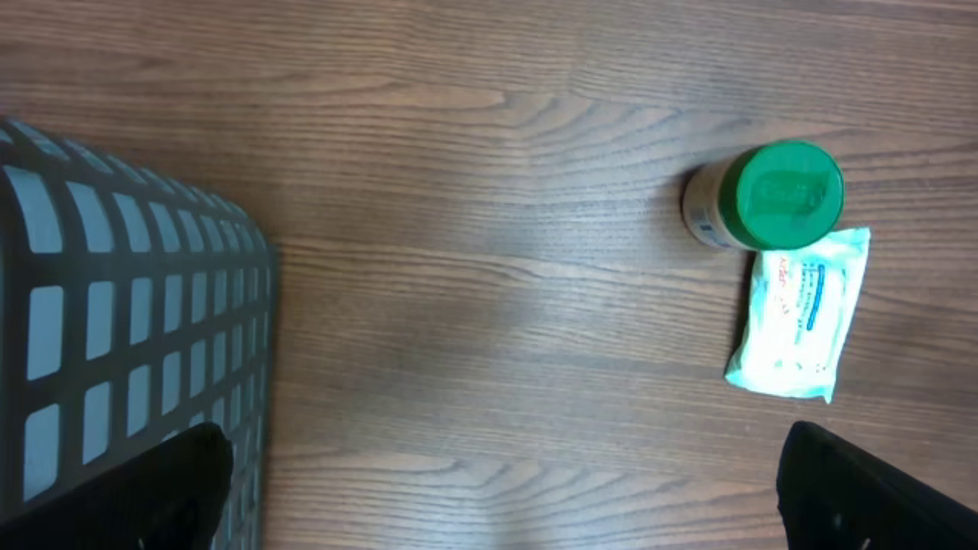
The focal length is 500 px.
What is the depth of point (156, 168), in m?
0.375
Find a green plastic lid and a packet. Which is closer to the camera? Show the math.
Green plastic lid: pixel (783, 188), depth ≈ 29.1 cm
Packet: pixel (806, 280), depth ≈ 35.3 cm
Depths: 29.1 < 35.3
Closer to the camera: green plastic lid
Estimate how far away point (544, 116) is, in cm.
37.2
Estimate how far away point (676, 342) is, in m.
0.384
